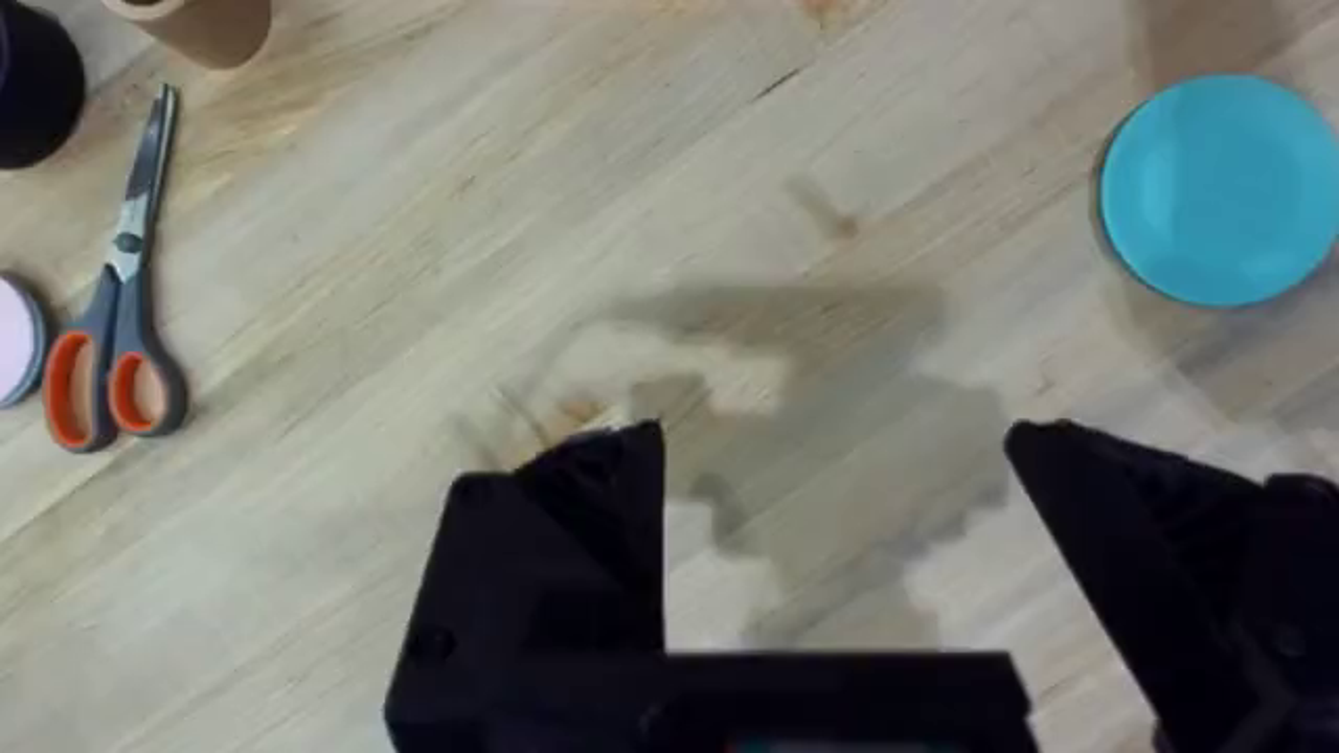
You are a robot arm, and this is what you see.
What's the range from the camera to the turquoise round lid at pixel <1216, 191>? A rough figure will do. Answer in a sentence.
I'd say 38 cm.

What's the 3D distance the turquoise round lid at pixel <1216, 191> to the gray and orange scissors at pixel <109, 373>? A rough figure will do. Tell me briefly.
59 cm

